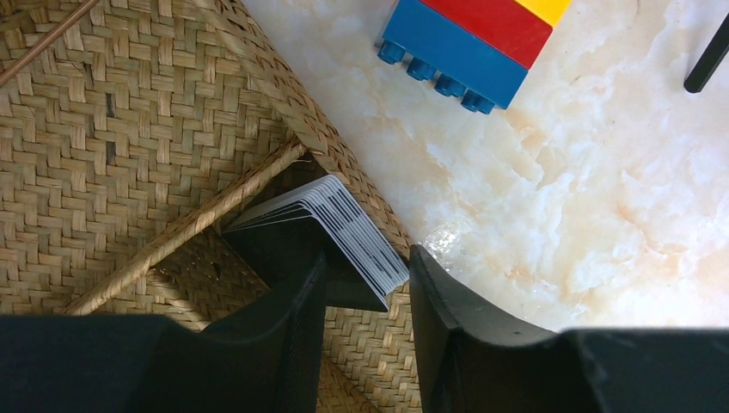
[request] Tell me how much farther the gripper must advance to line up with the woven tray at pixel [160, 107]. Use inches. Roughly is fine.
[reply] Approx. 3 in.
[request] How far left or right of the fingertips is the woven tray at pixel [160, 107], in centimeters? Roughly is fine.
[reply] 10 cm to the left.
